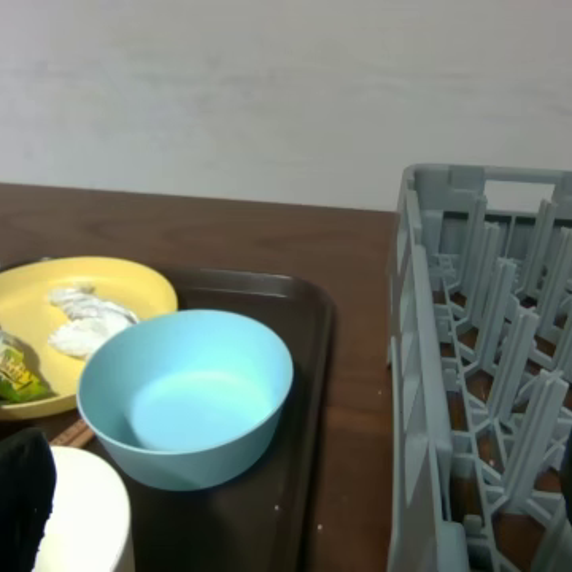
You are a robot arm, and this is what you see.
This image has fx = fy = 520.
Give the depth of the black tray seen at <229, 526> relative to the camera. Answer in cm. 26.0 cm
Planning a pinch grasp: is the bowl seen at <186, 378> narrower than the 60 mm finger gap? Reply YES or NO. NO
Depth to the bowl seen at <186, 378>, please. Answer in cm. 33.9 cm
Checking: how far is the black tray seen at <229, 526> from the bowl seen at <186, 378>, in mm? 107 mm
